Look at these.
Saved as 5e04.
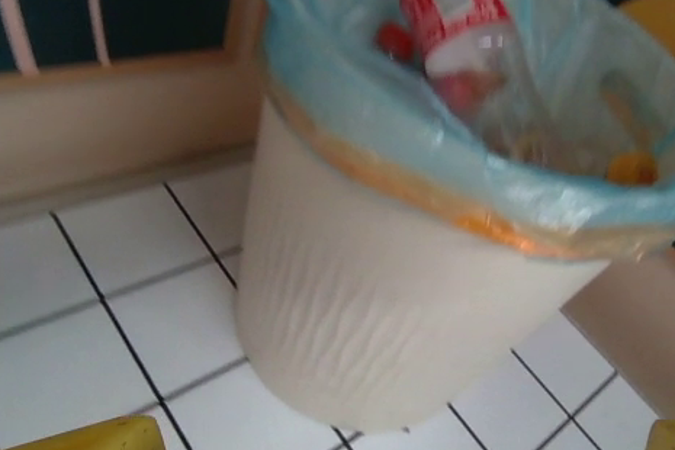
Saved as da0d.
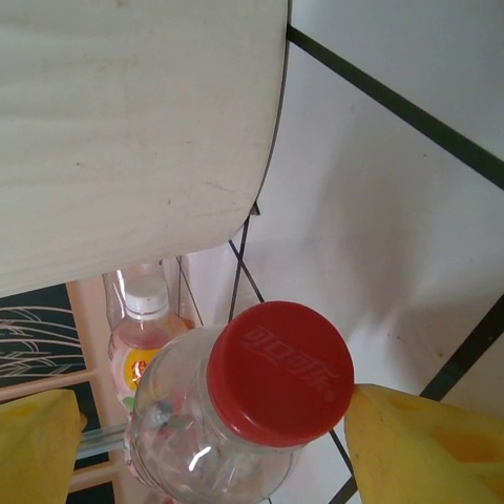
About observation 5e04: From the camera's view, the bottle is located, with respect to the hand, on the right.
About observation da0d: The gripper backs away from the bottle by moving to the right.
